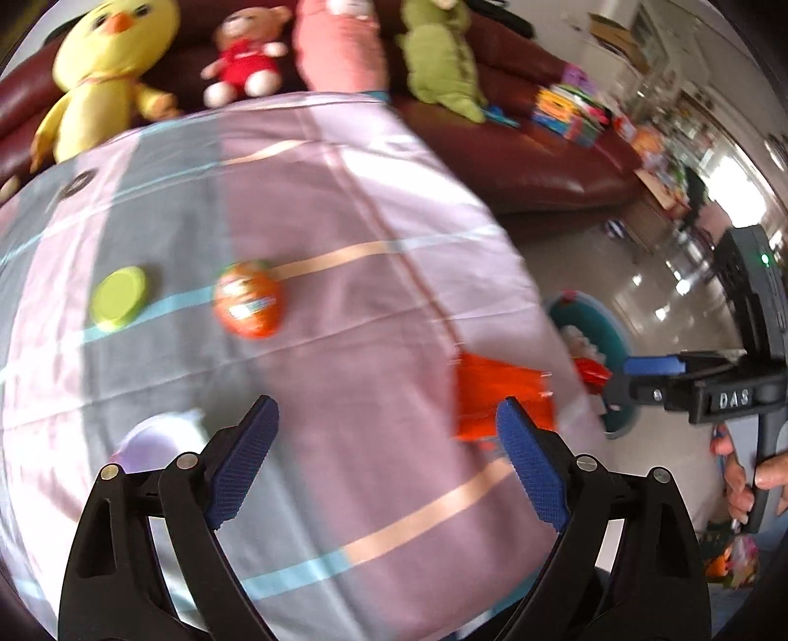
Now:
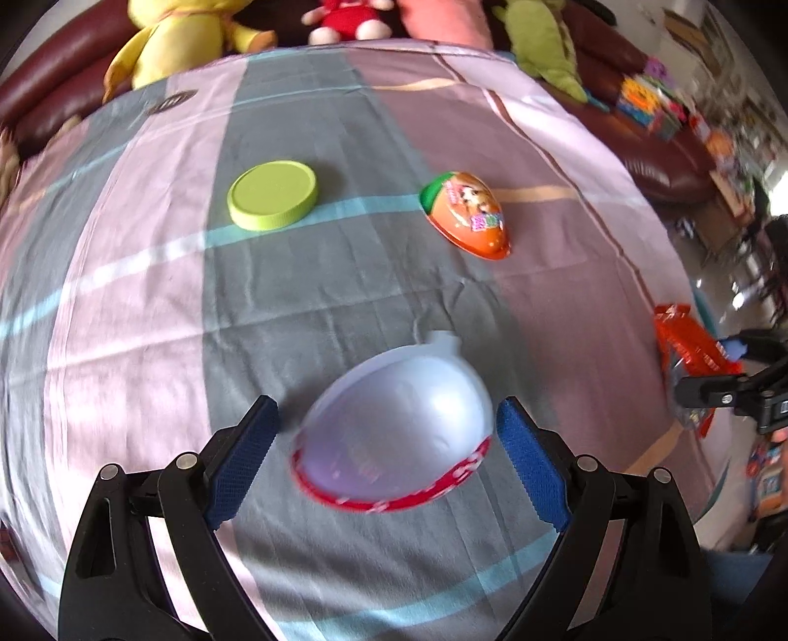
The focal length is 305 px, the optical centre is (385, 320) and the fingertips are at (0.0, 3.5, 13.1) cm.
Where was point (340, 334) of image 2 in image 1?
[149, 407]
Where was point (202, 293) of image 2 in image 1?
[81, 377]
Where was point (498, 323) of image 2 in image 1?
[251, 396]
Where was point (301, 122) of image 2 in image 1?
[153, 217]
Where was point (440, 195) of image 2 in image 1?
[221, 288]
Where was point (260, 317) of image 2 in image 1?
[110, 394]
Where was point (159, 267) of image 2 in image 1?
[60, 356]
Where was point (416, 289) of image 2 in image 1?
[194, 372]
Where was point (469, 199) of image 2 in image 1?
[234, 292]
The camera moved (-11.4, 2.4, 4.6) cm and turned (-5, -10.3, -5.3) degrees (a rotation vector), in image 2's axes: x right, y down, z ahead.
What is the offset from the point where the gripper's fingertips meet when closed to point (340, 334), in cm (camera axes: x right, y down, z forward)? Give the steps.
In image 1: (149, 407)
Lens distortion: too large to triangulate
Depth by eye ≈ 13.7 cm
Right of the camera = (x − centre x) × depth ÷ focal length = (340 − 385) × 13.7 ÷ 305 = -2.0 cm
Down from the camera = (y − centre y) × depth ÷ focal length = (334 − 320) × 13.7 ÷ 305 = 0.6 cm
Offset = (right, down, depth) − fingertips = (-2.0, 0.6, 13.7) − (0.0, 3.5, 13.1) = (-2.0, -2.9, 0.6) cm
Is that point where the fingertips would close? no
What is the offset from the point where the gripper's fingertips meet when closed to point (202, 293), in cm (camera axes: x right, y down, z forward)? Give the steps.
In image 1: (81, 377)
Lens distortion: too large to triangulate
Depth by eye ≈ 13.8 cm
Right of the camera ≈ -9.6 cm
Down from the camera ≈ -1.4 cm
Offset = (right, down, depth) − fingertips = (-9.6, -1.4, 13.8) − (0.0, 3.5, 13.1) = (-9.6, -4.9, 0.7) cm
Is that point where the fingertips would close? no
